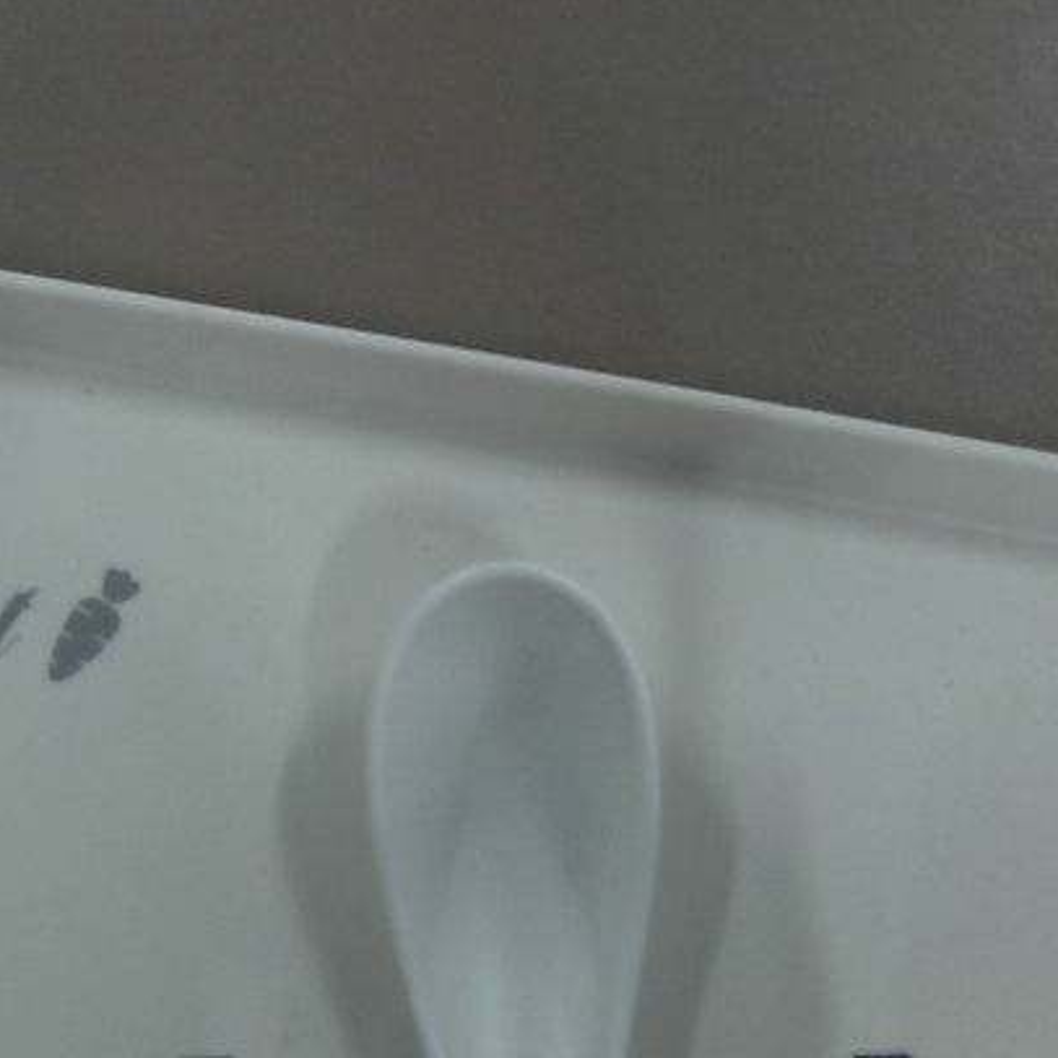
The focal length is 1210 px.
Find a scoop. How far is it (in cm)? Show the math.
Location: (510, 726)
Opposite edges: (373, 811), (656, 811)
Size in the image = 656 - 373 = 283 px
Actual size ≈ 3.7 cm
Depth = focal length · actual size / size in the image = 1210 · 3.7 / 283 = 15.8 cm
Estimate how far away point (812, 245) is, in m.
0.19
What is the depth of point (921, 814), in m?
0.17
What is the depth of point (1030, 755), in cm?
16.8
